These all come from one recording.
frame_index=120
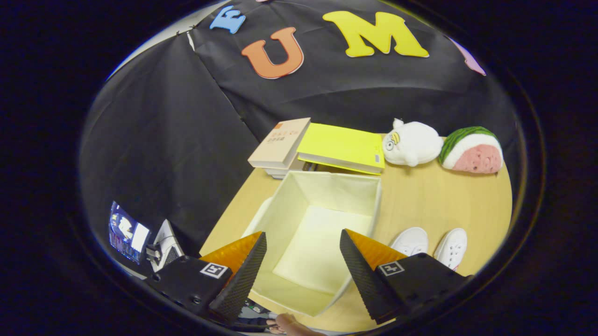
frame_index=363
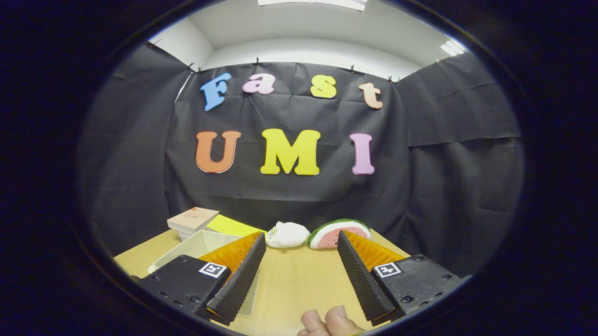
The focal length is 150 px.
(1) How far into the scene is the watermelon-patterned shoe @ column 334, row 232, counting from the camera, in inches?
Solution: That's 21.7 inches.
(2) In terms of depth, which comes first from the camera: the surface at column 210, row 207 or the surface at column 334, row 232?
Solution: Should be the surface at column 334, row 232.
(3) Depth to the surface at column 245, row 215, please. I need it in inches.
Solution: Approximately 31.2 inches.
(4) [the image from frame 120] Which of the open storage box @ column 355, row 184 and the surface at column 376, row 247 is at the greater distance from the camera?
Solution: The open storage box @ column 355, row 184 is more distant.
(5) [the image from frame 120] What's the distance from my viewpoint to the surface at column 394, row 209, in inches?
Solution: Somewhere near 12.9 inches.
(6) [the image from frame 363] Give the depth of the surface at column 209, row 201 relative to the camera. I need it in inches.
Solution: The depth is 30.9 inches.
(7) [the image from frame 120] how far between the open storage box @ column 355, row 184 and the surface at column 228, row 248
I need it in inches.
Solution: About 9.6 inches, straight-line.
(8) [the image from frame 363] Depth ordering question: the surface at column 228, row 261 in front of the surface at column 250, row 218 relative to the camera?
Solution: Yes.
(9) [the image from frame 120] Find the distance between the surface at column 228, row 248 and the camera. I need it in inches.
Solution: Looks like 3.8 inches.
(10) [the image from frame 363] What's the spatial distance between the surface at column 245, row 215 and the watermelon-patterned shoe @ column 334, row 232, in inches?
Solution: Close to 20.5 inches.
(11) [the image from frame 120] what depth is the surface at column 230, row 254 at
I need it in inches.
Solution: Estimated at 3.5 inches.
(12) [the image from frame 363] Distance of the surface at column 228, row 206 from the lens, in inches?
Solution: Depth: 31.1 inches.
